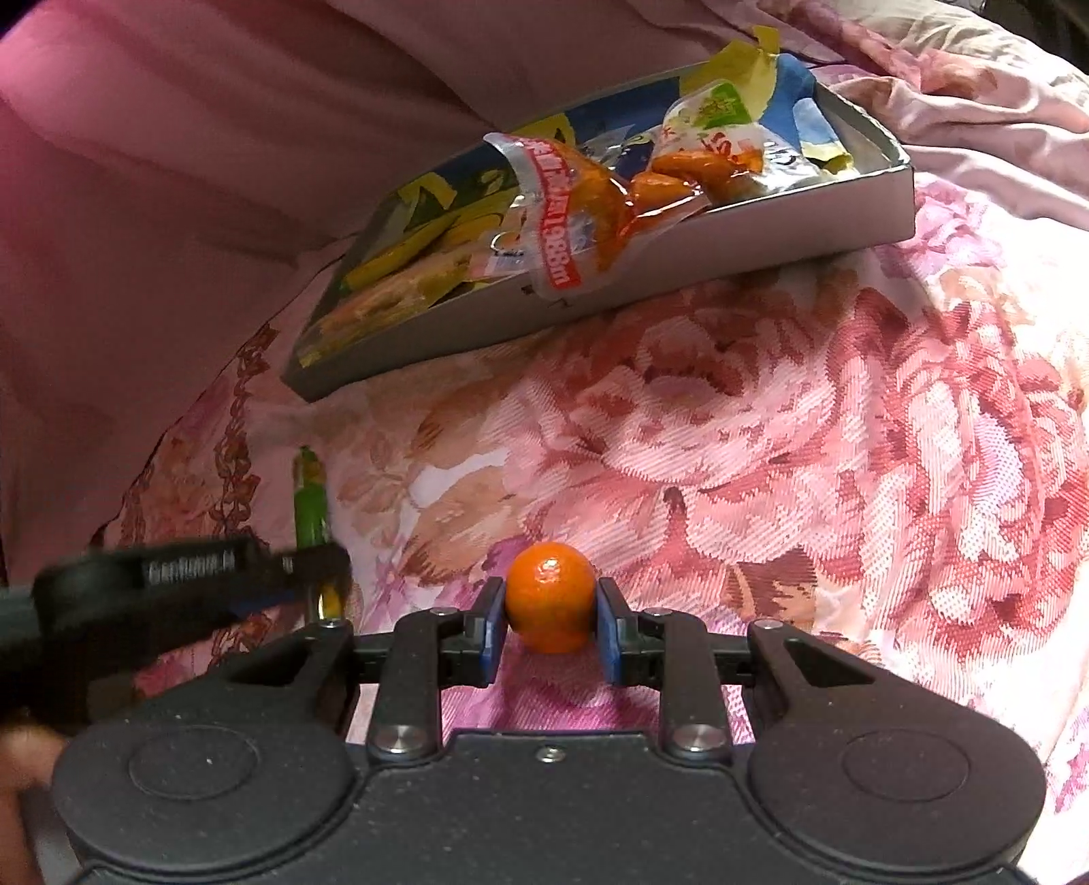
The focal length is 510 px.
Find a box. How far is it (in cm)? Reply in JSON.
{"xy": [868, 210], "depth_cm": 15.6}
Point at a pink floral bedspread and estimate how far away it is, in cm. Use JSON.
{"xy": [849, 446], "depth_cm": 15.5}
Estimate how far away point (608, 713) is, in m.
0.15
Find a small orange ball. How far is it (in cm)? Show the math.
Pixel: (550, 578)
Endpoints: (550, 542), (550, 653)
Apparent span = 653 - 542 = 111 px
Actual span: about 3.0 cm
Distance from the camera = focal length * actual span / apparent span = 510 * 3.0 / 111 = 13.8 cm
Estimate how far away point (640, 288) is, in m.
0.21
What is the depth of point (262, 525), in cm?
26.7
